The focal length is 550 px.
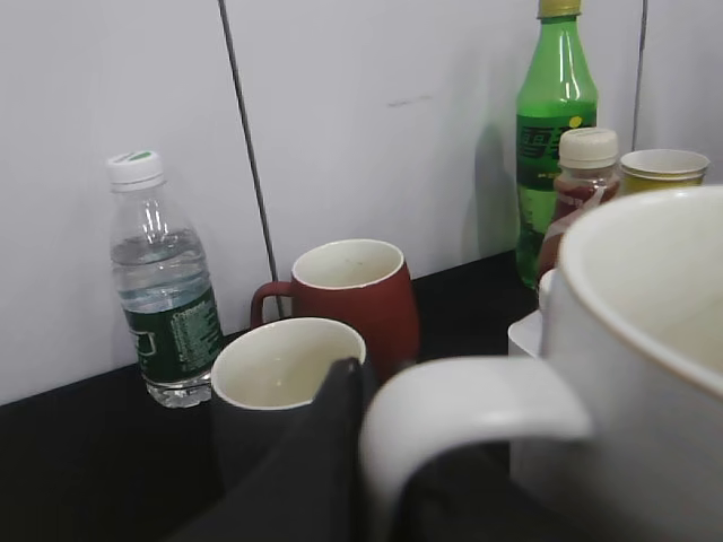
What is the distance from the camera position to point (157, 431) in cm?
35.4

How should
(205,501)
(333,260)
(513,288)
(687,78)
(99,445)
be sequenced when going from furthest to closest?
1. (687,78)
2. (513,288)
3. (333,260)
4. (99,445)
5. (205,501)

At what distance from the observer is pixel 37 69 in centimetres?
35.1

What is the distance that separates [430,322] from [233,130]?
0.688 feet

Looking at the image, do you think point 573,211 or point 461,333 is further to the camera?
point 461,333

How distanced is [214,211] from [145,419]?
0.154m

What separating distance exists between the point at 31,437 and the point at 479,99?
425mm

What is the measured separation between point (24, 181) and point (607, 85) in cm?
50.8

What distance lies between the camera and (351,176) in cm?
46.1

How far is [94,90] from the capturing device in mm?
367

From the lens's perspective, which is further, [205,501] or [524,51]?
[524,51]

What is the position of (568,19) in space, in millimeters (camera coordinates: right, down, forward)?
(157, -176, 425)

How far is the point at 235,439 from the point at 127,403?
0.543 ft

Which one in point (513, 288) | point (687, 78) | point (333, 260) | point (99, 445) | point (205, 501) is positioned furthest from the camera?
point (687, 78)

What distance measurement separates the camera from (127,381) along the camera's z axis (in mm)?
406

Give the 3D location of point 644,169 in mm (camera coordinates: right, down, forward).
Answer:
(256, -74, 506)

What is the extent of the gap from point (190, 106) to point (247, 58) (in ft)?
0.177

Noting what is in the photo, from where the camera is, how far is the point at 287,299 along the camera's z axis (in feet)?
1.528

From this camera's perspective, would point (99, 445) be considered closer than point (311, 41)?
Yes

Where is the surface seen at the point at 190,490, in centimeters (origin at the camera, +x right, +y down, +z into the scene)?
(-9.4, 13.1, 30.7)

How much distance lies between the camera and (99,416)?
37.3 cm

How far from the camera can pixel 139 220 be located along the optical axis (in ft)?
1.124

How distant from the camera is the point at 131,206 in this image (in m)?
0.341
